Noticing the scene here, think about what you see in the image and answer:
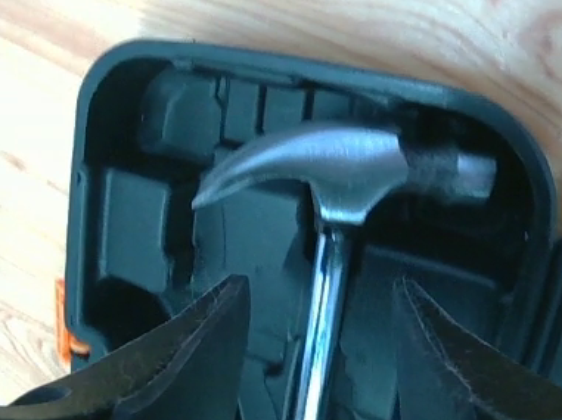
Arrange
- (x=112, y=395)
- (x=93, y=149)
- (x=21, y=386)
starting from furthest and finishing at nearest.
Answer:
1. (x=21, y=386)
2. (x=93, y=149)
3. (x=112, y=395)

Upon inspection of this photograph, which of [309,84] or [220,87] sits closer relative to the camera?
[309,84]

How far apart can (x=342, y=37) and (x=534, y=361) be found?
0.105 meters

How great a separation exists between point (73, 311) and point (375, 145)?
126 millimetres

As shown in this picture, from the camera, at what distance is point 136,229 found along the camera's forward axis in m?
0.191

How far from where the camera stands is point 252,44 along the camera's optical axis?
0.186 meters

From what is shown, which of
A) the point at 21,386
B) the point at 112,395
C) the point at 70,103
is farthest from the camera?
the point at 21,386

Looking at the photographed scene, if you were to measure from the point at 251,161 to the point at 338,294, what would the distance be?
1.80 inches

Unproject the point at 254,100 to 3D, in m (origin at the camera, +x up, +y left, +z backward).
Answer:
(0.034, 0.008, -0.182)

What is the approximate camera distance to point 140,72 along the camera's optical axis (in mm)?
179

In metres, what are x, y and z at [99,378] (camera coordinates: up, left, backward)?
(-0.024, 0.026, -0.086)

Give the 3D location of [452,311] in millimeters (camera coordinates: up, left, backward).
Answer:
(-27, -45, -147)

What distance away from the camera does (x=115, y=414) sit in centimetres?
6.8

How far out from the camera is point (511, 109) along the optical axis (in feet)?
0.500

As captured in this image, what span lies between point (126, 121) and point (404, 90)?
100mm

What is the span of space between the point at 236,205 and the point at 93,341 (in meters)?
0.078

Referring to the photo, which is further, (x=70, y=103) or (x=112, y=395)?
(x=70, y=103)

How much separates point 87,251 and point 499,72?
5.52 inches

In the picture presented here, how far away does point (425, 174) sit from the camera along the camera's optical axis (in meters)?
0.139

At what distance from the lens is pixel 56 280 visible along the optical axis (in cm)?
26.0

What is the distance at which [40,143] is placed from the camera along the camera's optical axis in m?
0.243

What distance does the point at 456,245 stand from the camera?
153 mm

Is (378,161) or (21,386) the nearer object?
(378,161)
